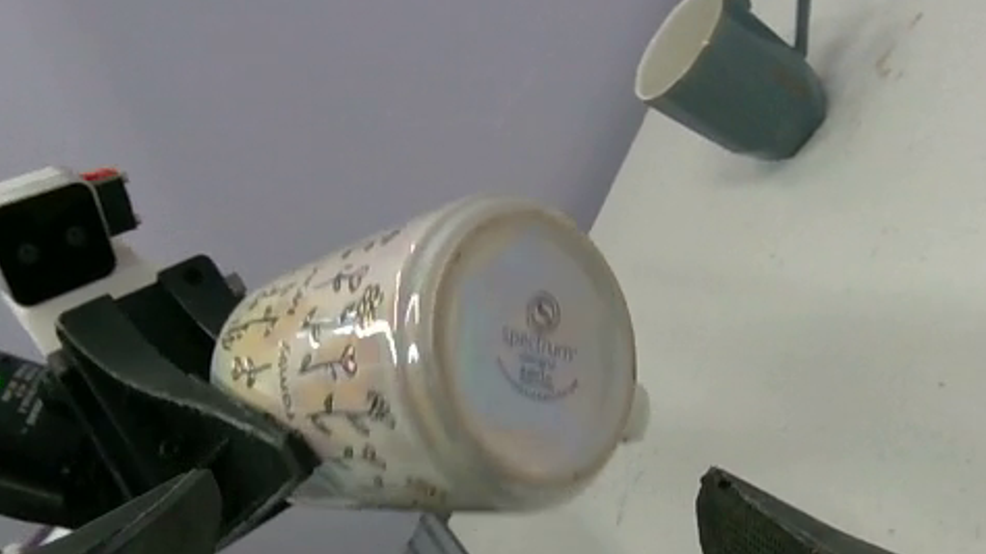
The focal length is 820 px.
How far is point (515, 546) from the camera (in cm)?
69.9
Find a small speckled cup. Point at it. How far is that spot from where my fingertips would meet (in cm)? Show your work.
Where the fingertips would meet: pixel (453, 474), depth ≈ 14.9 cm
Small speckled cup: pixel (451, 362), depth ≈ 18.6 cm
Ahead = object depth - fingertip depth = 18.6 - 14.9 = 3.7 cm
Right of the fingertips ≈ -0.1 cm
Down from the fingertips ≈ -2.1 cm
Distance = √(ahead² + right² + down²) = √(3.7² + (-0.1)² + (-2.1)²) = 4.3 cm
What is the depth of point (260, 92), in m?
0.743
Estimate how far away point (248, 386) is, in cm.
25.0
